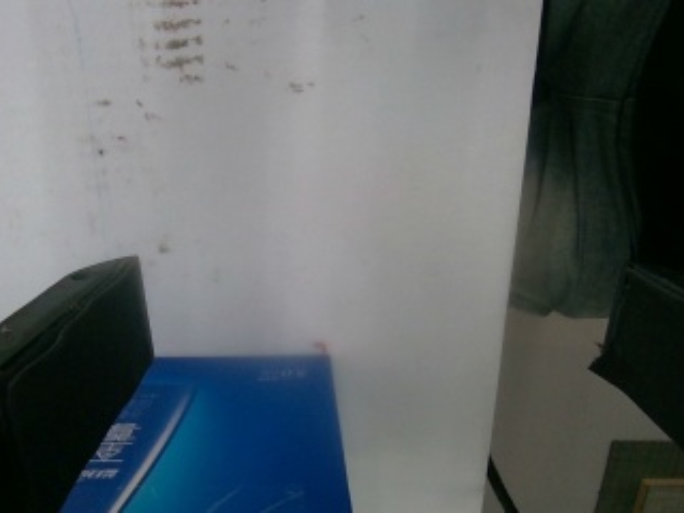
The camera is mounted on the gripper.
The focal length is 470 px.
Prompt: whats closer to the camera the point at (x=642, y=471) or the point at (x=67, y=268)
Response: the point at (x=67, y=268)

Prompt: whats closer to the camera the point at (x=240, y=396) or the point at (x=546, y=413)
Response: the point at (x=240, y=396)

Prompt: whats closer to the camera the point at (x=522, y=161) or the point at (x=558, y=479)
Response: the point at (x=522, y=161)

Prompt: Find the distance between the point at (x=460, y=221) and the camera.
Response: 13.5 inches

